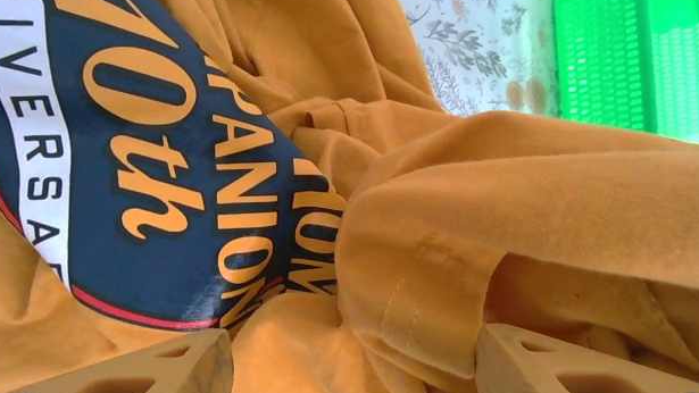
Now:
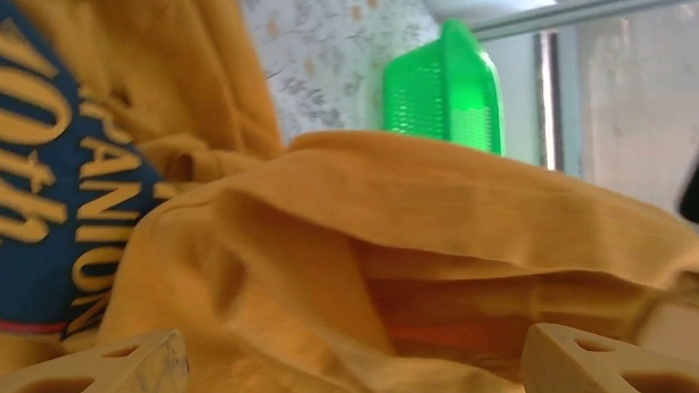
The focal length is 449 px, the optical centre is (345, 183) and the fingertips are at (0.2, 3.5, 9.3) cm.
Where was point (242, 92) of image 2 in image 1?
[381, 42]
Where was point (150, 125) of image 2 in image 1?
[282, 91]
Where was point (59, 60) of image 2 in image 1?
[179, 31]
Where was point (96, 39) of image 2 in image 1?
[215, 3]
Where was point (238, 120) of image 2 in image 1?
[379, 75]
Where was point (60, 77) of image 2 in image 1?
[182, 50]
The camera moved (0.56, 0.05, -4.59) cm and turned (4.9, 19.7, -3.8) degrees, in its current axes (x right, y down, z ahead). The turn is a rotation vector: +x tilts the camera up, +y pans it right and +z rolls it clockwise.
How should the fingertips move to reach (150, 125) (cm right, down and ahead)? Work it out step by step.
In image 1: (282, 91)
Lens distortion: small
With the camera's turn undone = (282, 91) rotated by (-4.9, -19.7, 3.8) degrees = (118, 113)
Shift in x = 118 - 150 = -32 px
Pixels from centre = 118 - 345 = -227 px
Depth = (focal length × move right - pixels from centre × move ahead) / shift = (449 × 0.56 - (-227) × (-4.59)) / (-32) = (251.44 - 1041.93) / (-32) = -790.49 / (-32) = 24.7 cm
Right of the camera = (x - centre x) × depth / focal length = (150 - 345) × 24.7 / 449 = -10.7 cm
Down from the camera = (y - centre y) × depth / focal length = (125 - 183) × 24.7 / 449 = -3.2 cm
From the fingertips = (right, down, depth) - fingertips = (-10.7, -3.2, 24.7) - (0.2, 3.5, 9.3) = (-10.9, -6.7, 15.4) cm
Between the fingers? no
